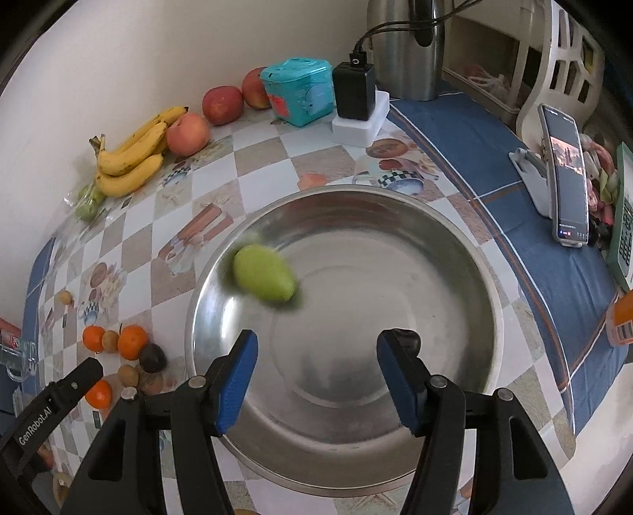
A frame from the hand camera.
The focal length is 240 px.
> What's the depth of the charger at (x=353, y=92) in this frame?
0.201 m
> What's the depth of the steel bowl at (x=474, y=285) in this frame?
0.150 m
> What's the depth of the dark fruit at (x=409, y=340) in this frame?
0.146 m
